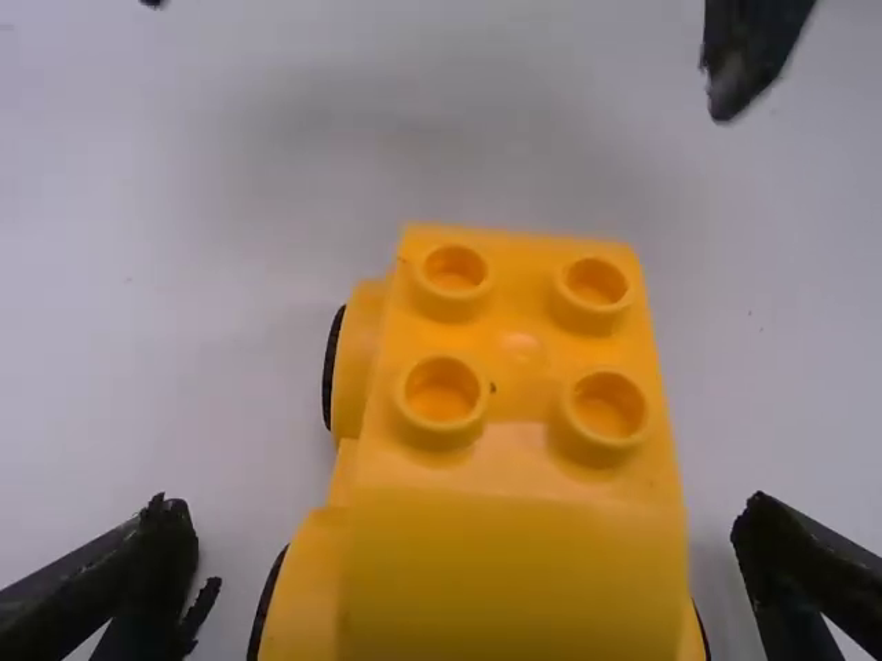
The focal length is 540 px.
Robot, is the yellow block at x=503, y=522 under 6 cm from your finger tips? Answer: Yes
